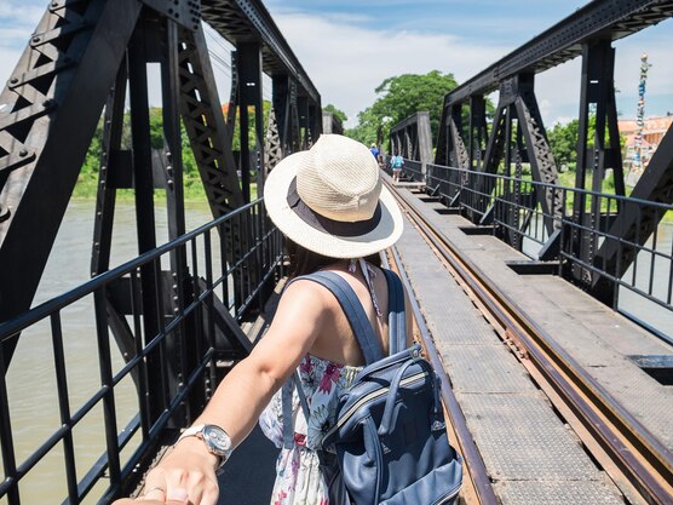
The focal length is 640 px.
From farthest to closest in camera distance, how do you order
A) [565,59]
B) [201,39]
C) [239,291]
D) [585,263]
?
[565,59] > [585,263] > [239,291] > [201,39]

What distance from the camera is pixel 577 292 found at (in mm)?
7624

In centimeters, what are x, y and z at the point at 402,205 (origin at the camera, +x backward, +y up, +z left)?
(-1852, 136, -190)

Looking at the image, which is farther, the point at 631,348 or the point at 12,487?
the point at 631,348

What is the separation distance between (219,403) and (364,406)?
409 millimetres

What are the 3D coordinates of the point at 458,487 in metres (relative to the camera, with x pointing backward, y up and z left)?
(-1.74, -0.64, -0.33)

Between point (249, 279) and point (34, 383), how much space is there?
15.8ft

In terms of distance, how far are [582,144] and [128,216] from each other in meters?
34.3

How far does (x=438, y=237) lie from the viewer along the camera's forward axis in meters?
11.1

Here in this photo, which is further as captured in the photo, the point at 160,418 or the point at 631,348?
the point at 631,348

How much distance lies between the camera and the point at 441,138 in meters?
23.1

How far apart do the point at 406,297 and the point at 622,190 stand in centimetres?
837

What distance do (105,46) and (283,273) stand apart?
6223 mm

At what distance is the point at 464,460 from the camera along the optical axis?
322 cm

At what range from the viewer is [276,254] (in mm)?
8888

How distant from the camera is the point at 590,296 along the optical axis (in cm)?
746

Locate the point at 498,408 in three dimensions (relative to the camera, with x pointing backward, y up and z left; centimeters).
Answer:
(-379, -92, -95)

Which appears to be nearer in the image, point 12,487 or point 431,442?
point 431,442

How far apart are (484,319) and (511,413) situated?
209 centimetres

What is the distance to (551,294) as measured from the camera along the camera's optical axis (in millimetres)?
7501

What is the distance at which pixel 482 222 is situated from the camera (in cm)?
1369

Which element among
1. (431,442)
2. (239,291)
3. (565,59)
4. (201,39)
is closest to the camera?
(431,442)

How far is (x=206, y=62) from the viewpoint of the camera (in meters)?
5.19
